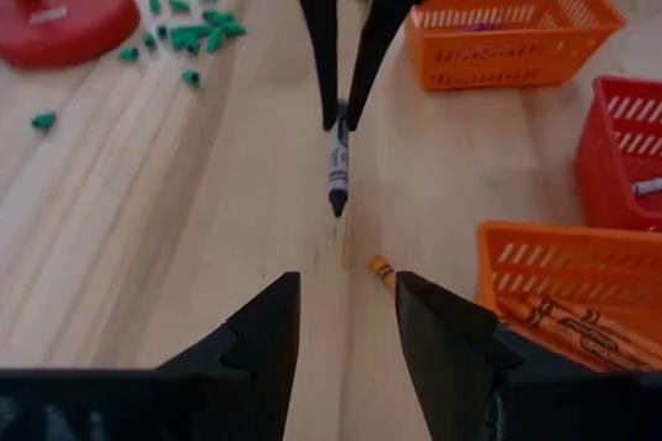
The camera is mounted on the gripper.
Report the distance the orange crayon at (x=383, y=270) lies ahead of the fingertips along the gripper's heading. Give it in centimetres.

11.9 cm from the fingertips.

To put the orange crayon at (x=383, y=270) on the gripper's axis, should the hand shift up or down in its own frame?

You'd move down.

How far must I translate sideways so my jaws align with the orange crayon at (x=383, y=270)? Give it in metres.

From here, 0.028 m right.

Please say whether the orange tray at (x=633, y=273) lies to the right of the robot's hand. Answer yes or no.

yes

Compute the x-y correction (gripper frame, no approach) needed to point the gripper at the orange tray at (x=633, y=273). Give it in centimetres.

It's 15.4 cm right and 3.9 cm down in the gripper's frame.

